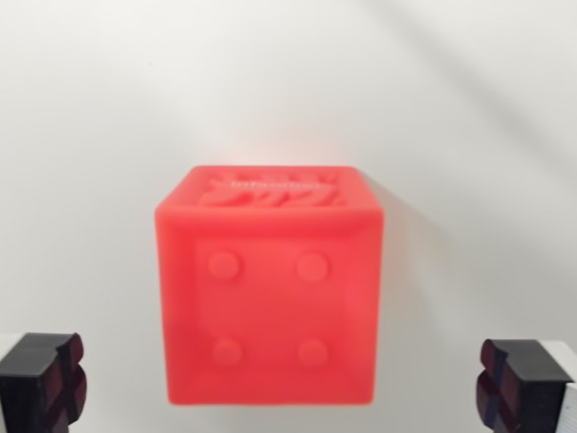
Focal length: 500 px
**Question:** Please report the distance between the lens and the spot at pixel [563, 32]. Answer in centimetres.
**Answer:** Approx. 14.6 cm.

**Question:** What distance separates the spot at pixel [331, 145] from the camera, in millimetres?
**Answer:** Approx. 155 mm.

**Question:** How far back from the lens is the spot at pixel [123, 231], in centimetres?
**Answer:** Approx. 16.3 cm.

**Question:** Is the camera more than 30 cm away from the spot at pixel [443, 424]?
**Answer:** Nope.

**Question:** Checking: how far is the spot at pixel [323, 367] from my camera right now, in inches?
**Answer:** Approx. 5.0 in.

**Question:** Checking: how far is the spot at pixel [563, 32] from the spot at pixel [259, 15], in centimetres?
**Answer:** Approx. 8.9 cm.

